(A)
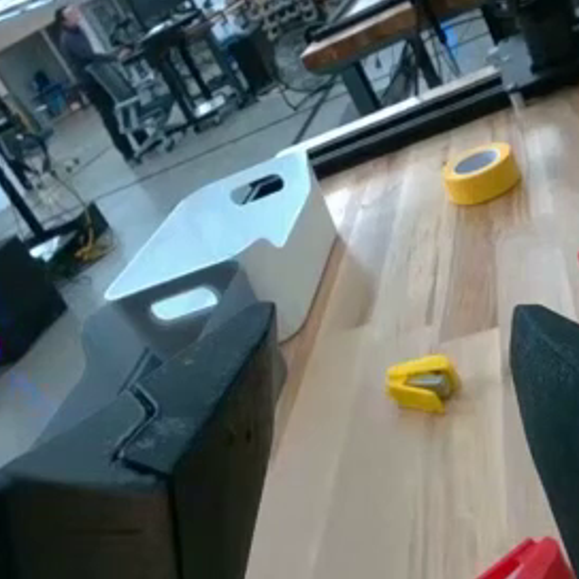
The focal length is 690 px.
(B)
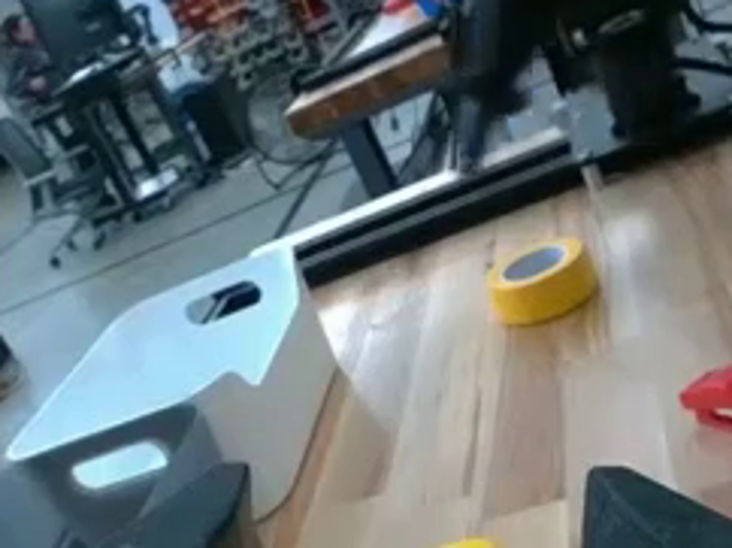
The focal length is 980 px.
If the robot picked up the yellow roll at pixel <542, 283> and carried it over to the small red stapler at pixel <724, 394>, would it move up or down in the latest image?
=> Down.
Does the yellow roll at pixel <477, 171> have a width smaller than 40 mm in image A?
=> No.
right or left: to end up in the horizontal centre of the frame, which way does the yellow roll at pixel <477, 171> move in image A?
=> Left.
